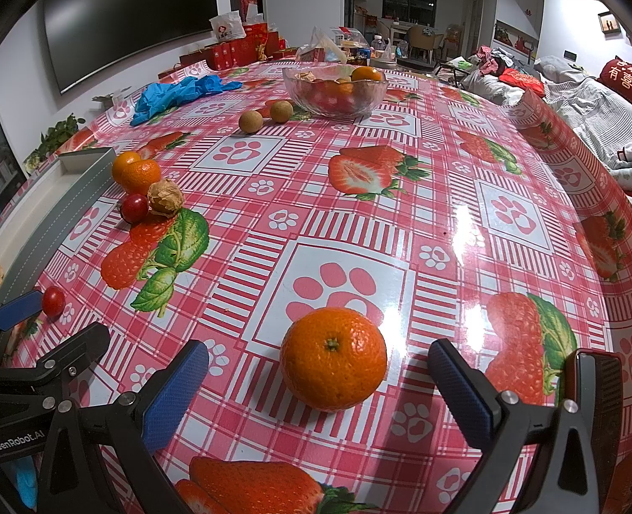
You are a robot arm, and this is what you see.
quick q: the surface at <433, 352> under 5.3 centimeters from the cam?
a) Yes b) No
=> b
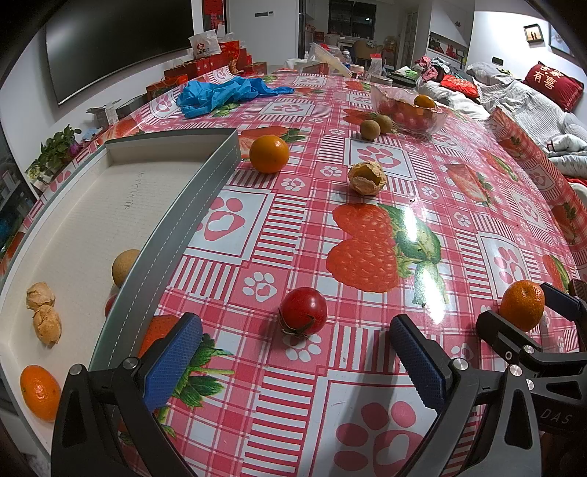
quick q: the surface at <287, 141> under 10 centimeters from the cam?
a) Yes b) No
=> b
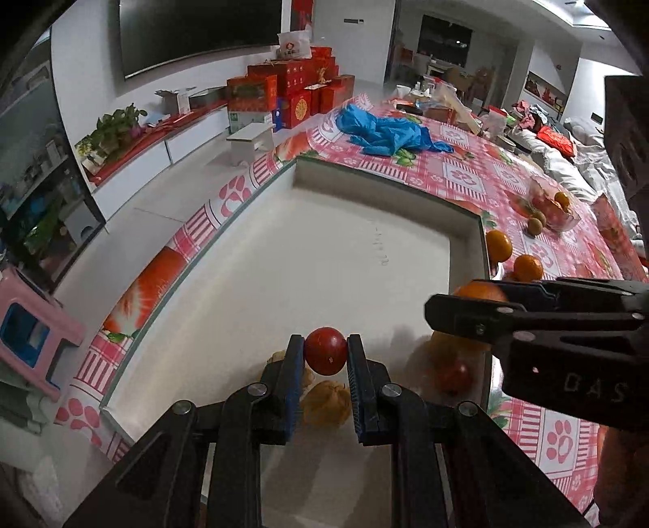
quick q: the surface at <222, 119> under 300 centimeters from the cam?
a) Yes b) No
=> a
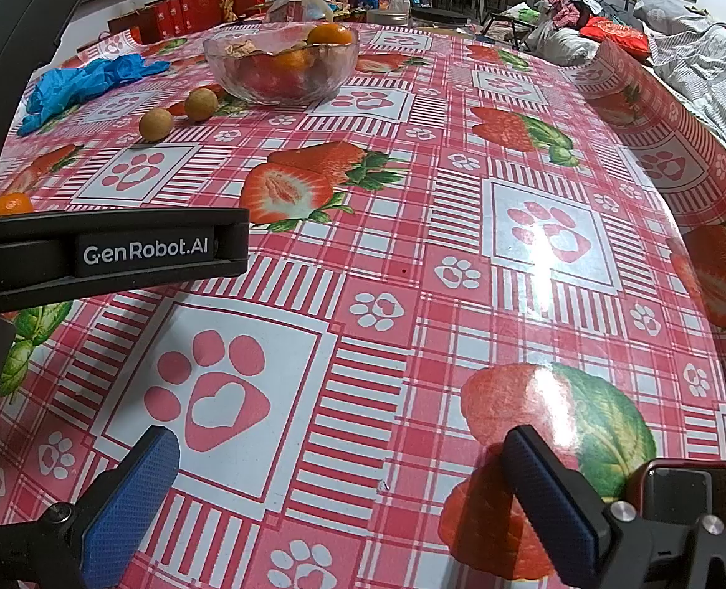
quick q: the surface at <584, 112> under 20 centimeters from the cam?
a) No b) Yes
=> a
